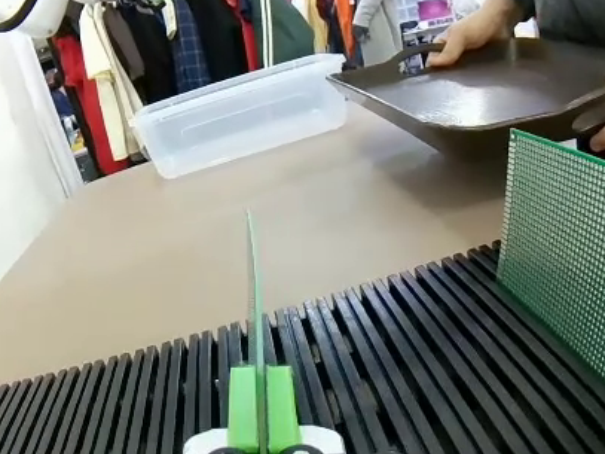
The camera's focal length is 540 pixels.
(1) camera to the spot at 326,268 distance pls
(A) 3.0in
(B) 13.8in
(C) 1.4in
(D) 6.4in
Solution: B
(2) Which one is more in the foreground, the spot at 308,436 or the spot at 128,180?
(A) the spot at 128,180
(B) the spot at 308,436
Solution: B
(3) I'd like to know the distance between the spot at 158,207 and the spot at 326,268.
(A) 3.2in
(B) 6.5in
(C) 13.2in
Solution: C
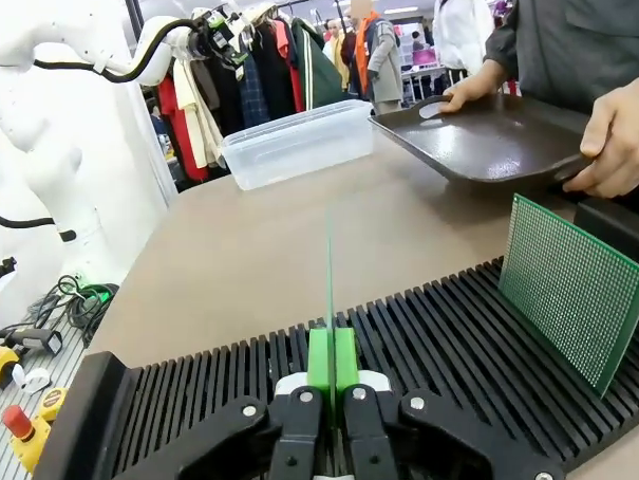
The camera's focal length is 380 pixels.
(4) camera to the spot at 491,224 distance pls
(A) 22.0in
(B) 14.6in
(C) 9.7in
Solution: B
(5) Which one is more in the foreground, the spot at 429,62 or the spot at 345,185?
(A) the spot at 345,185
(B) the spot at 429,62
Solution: A
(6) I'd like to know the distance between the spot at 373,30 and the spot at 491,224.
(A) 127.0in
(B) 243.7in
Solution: A
